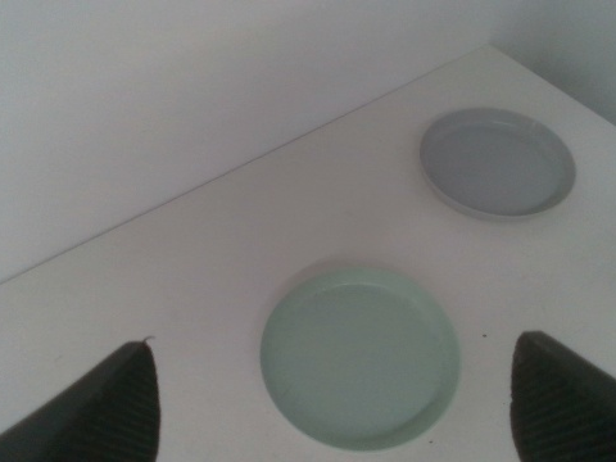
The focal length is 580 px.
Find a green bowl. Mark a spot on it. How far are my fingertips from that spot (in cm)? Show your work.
Where the fingertips would meet: pixel (334, 382), depth: about 11.9 cm
Green bowl: pixel (361, 357), depth: about 56.5 cm
Ahead = object depth - fingertip depth = 56.5 - 11.9 = 44.6 cm
Right of the fingertips: about 4.1 cm
Down from the fingertips: about 9.2 cm
Total distance = sqrt(ahead^2 + right^2 + down^2) = sqrt(44.6^2 + 4.1^2 + 9.2^2) = 45.7 cm
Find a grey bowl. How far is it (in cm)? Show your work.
Location: (498, 163)
Opposite edges: (421, 143), (574, 181)
Apparent span = sqrt((574 - 421)^2 + (181 - 143)^2) = 158 px
Actual span: about 18.9 cm
Distance from the camera = focal length * actual span / apparent span = 580 * 18.9 / 158 = 69.4 cm
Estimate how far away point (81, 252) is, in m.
0.655
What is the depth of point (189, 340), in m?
0.587
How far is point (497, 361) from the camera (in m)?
0.568
